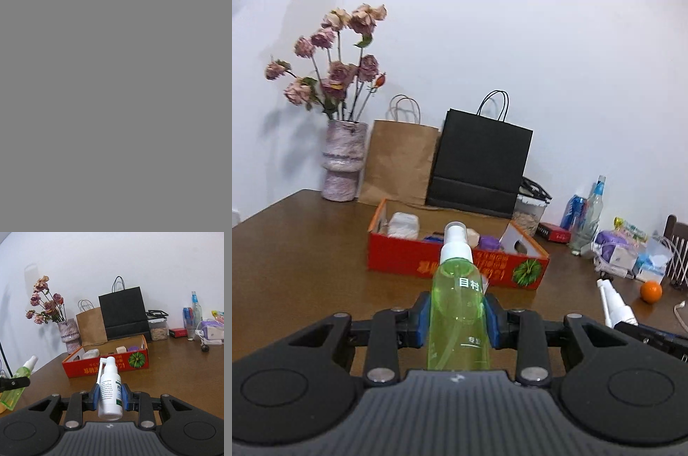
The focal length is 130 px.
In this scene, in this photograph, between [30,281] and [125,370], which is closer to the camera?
[125,370]

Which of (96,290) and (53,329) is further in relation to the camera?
(53,329)

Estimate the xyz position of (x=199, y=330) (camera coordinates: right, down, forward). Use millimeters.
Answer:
(433, -75, 528)

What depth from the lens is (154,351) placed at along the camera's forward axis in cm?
56.9

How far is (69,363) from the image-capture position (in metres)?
0.467

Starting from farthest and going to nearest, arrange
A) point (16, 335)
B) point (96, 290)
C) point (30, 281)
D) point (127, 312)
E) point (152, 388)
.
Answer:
point (16, 335) → point (30, 281) → point (96, 290) → point (127, 312) → point (152, 388)

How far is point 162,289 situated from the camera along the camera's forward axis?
716 mm

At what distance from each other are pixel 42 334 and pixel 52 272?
0.563 m

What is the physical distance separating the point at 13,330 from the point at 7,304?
32.6 centimetres

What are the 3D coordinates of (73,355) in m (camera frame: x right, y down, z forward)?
(-0.176, 0.051, 0.574)

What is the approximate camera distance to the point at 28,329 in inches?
41.70

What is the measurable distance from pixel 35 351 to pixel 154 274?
3.994 feet

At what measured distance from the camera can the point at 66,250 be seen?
29.95 inches

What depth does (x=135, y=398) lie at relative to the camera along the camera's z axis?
95 mm

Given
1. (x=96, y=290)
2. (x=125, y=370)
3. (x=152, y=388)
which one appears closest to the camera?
(x=152, y=388)

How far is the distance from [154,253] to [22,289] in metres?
1.187

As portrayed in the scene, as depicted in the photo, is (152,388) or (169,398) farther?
(152,388)

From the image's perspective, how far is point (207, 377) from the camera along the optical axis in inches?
10.90

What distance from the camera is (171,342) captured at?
0.616 m

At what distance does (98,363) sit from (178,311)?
2.042ft

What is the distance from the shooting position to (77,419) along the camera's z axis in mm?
57

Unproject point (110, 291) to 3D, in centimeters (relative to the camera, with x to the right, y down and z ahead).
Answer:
(-1.0, -34.8, 79.8)

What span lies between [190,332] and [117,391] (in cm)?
65.1
